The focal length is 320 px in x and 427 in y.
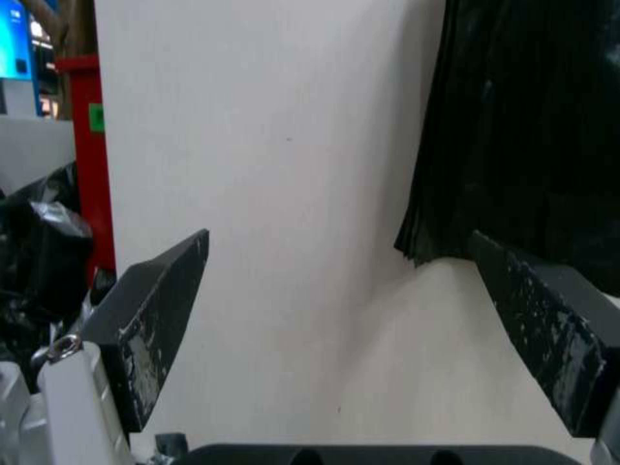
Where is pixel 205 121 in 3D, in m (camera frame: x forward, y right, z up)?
(0.442, -0.149, 0.116)

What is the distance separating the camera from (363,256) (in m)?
0.461

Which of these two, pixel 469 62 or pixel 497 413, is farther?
pixel 497 413

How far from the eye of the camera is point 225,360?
50.7 centimetres

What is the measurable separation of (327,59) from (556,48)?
0.258 metres

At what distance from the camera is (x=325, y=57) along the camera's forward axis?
41.4cm

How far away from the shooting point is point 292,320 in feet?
1.598

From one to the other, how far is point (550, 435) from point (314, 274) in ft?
1.388

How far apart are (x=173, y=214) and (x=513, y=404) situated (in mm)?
567

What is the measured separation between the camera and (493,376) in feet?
1.583

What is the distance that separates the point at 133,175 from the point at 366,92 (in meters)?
0.348

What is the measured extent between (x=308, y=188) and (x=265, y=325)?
17.5cm

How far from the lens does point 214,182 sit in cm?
45.6

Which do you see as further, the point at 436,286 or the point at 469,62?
the point at 436,286

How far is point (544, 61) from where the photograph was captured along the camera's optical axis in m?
0.348

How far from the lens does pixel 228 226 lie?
0.467 metres

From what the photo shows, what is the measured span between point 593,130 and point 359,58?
10.84 inches

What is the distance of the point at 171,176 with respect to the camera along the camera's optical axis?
459mm

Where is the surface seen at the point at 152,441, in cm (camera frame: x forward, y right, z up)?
(54.1, -27.6, -27.3)

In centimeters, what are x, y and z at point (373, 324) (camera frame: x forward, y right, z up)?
(47.9, 9.5, -10.6)
